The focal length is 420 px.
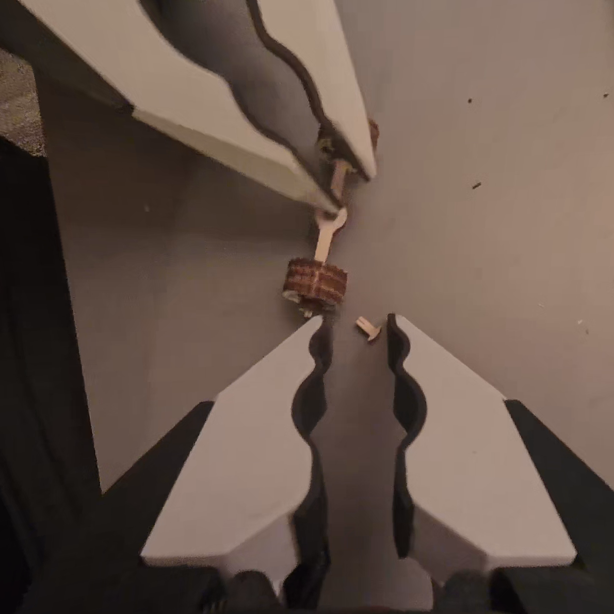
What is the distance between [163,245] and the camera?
18.3cm

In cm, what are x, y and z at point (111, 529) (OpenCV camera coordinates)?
(-3.1, 3.6, 6.7)

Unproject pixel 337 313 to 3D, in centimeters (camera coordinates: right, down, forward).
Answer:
(1.2, 0.4, 15.9)

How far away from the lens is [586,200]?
145mm

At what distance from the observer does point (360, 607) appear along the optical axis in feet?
0.440

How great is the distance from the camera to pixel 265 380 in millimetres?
100

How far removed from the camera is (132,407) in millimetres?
172

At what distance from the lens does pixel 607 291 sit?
136 mm

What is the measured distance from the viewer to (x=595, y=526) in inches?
2.27

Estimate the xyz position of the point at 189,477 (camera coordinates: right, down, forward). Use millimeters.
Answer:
(-21, 32, 75)

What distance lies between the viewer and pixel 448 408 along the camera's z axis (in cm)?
8.6

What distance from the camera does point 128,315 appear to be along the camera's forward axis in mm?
181
